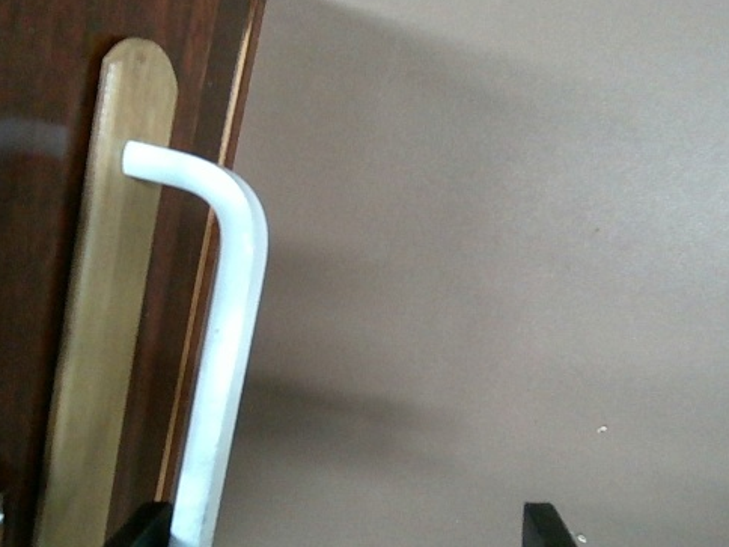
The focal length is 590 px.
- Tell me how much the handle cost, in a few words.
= Can't tell from the photo.
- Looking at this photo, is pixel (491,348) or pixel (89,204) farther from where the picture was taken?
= pixel (491,348)
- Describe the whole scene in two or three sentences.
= A white bar handle with a bent end is fixed to a light brown, round-ended plate on a dark reddish-brown panel at the left. The rest of the view is a plain greyish-beige surface with soft shadows and a few small specks. Two black gripper tips show at the bottom edge, set well apart.
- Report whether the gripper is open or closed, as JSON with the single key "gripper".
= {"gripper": "open"}
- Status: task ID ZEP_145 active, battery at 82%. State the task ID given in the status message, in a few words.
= ZEP_145
